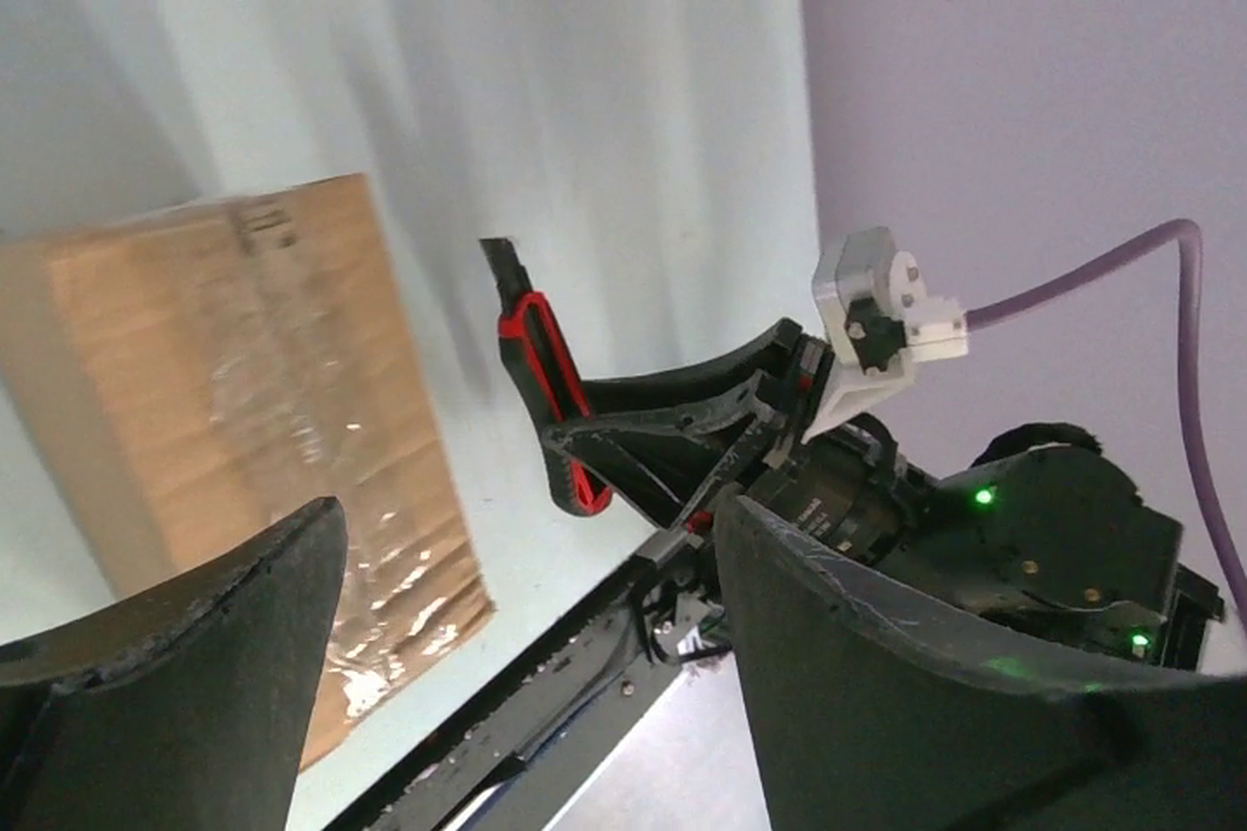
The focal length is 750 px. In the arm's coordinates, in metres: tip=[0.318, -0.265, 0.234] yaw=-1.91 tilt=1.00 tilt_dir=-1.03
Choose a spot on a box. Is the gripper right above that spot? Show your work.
Box: at (196, 336)
Spot straight below the gripper: (286, 434)
Offset right in the picture ≈ -0.023 m
Offset up in the picture ≈ 0.030 m
Picture right, in the arm's axes = (cos(yaw), sin(yaw)) = (cos(-1.91), sin(-1.91)) = (-0.333, -0.943)
Picture up, in the arm's axes = (-sin(yaw), cos(yaw)) = (0.943, -0.333)
Move = offset right × picture right + offset up × picture up = -0.023 × (-0.333, -0.943) + 0.030 × (0.943, -0.333) = (0.036, 0.012) m
New position = tip + move = (0.318, -0.265) + (0.036, 0.012) = (0.354, -0.253) m
Distance to move = √(0.036² + 0.012²) = 0.038 m
Lined up (within 0.02 m)? 0.038 ≥ 0.02, so no
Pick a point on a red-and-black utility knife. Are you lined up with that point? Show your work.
Red-and-black utility knife: at (537, 362)
Spot straight below the gripper: (286, 434)
Offset right in the picture ≈ 0.147 m
Offset up in the picture ≈ 0.007 m
Picture right, in the arm's axes = (cos(yaw), sin(yaw)) = (cos(-1.91), sin(-1.91)) = (-0.333, -0.943)
Picture up, in the arm's axes = (-sin(yaw), cos(yaw)) = (0.943, -0.333)
Move = offset right × picture right + offset up × picture up = 0.147 × (-0.333, -0.943) + 0.007 × (0.943, -0.333) = (-0.042, -0.141) m
New position = tip + move = (0.318, -0.265) + (-0.042, -0.141) = (0.276, -0.406) m
Distance to move = √((-0.042)² + (-0.141)²) = 0.147 m
Lined up (within 0.02 m)? 0.147 ≥ 0.02, so no
